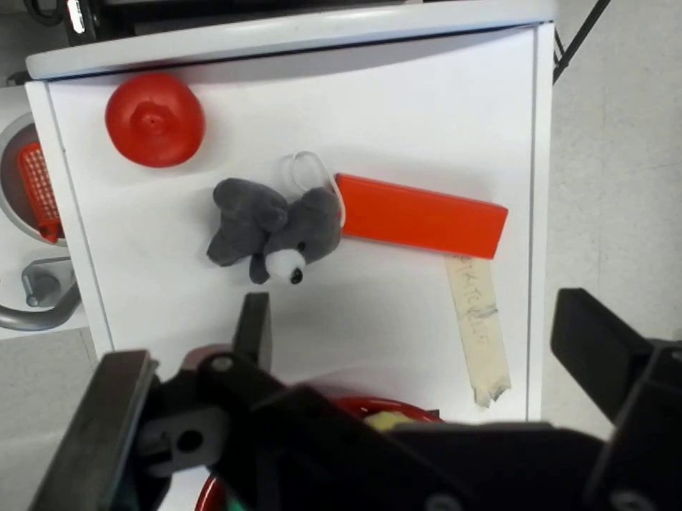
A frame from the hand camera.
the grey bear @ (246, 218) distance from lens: 238 millimetres.
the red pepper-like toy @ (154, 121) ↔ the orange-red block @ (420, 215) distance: 135 millimetres.
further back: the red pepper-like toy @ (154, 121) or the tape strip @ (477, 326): The tape strip.
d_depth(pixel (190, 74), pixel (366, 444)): 162 millimetres.
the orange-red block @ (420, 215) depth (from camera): 268 millimetres.
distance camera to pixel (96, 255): 264 millimetres.
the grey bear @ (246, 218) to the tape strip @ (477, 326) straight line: 153 millimetres.
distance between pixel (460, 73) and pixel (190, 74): 132 millimetres.
